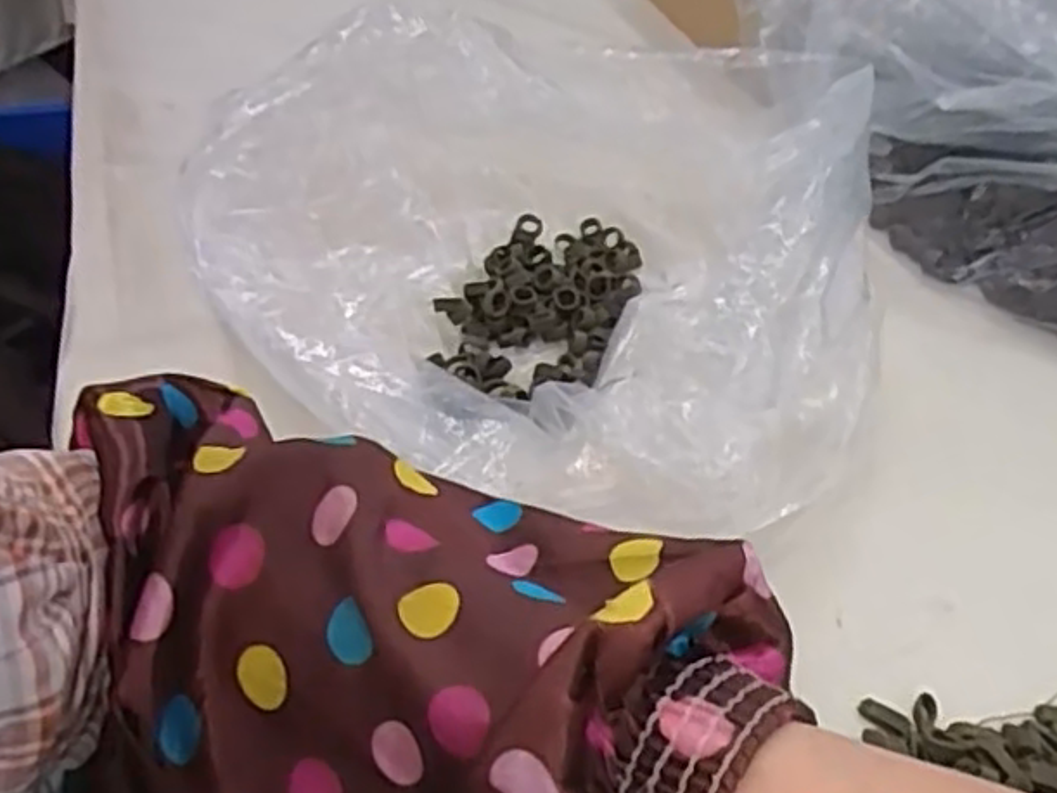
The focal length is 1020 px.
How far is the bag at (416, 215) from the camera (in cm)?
50.4
